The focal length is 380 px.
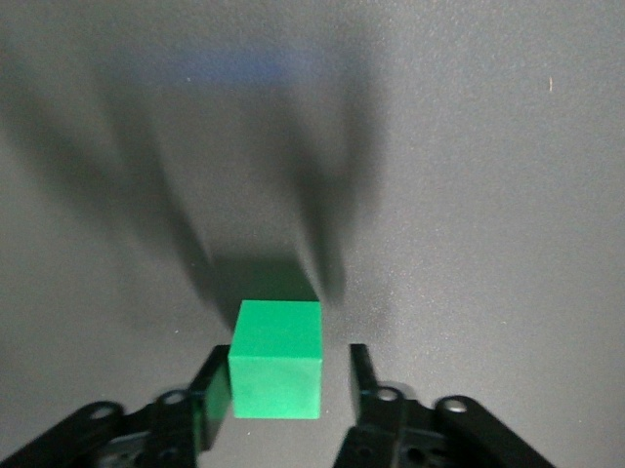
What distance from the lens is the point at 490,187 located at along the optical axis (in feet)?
0.454

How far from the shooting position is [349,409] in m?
0.196

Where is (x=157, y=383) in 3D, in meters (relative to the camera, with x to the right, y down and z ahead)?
(-0.078, 0.072, 0.185)

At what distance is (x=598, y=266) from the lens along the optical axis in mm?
156

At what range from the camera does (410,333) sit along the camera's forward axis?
0.172m

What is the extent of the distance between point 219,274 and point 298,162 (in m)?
0.058

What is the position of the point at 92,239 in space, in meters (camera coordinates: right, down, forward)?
(-0.087, 0.000, 0.147)

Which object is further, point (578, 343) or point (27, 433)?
point (27, 433)

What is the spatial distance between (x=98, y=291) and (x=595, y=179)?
0.200 meters

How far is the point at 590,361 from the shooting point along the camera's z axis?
0.182 m

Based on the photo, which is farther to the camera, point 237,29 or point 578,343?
point 578,343

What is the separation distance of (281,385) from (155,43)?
0.407 feet

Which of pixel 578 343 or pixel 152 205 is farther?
pixel 578 343

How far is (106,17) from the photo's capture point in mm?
111

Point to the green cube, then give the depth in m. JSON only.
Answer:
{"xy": [278, 359], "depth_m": 0.138}

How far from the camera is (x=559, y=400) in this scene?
195mm

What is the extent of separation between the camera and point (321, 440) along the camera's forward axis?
0.682 ft

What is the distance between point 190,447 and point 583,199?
0.154m
